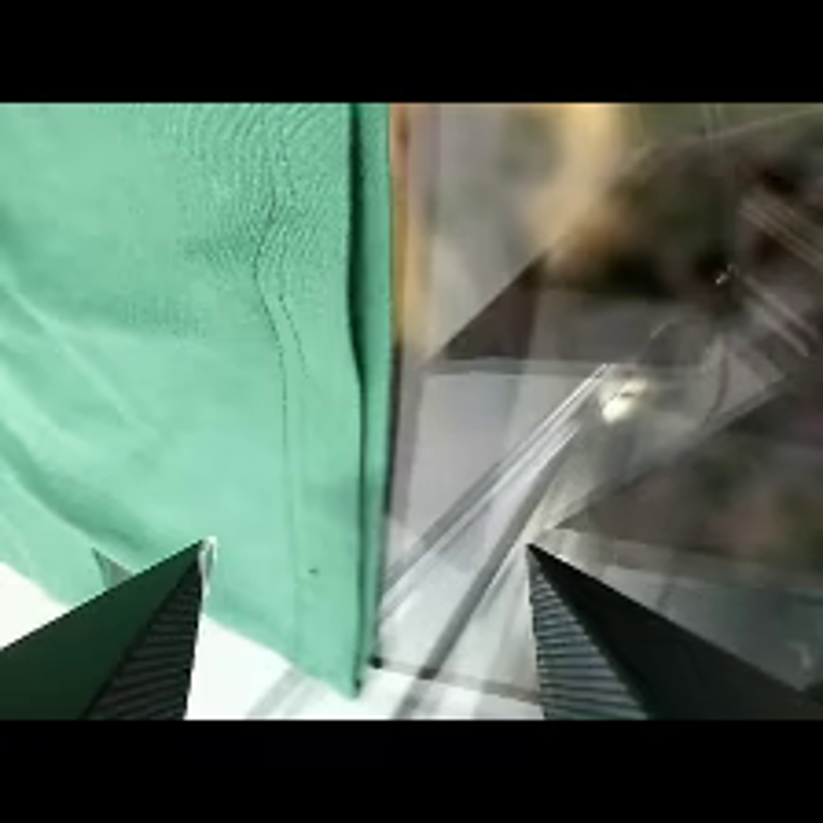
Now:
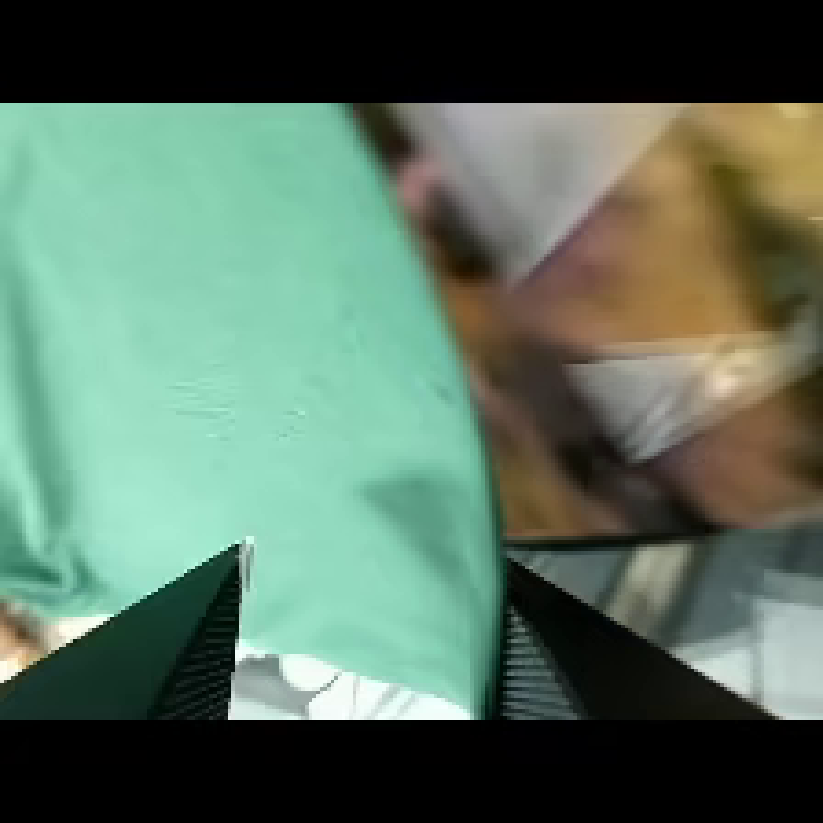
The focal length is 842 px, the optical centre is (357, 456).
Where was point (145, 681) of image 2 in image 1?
on the gripper
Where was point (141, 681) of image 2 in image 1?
on the gripper
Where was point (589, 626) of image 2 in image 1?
on the gripper
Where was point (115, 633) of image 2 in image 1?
on the gripper
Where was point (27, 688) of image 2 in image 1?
on the gripper
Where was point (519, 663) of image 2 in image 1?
on the gripper
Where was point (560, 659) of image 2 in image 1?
on the gripper
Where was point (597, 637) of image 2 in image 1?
on the gripper
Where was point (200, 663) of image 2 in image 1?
on the gripper
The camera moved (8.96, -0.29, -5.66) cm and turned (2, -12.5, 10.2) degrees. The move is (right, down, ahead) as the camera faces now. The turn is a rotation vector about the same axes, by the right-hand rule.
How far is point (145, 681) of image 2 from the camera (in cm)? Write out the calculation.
In image 1: it moves with the camera, so can't triangulate
Depth by eye: about 13.1 cm
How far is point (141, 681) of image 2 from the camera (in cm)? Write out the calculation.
In image 1: it moves with the camera, so can't triangulate
Depth by eye: about 13.1 cm
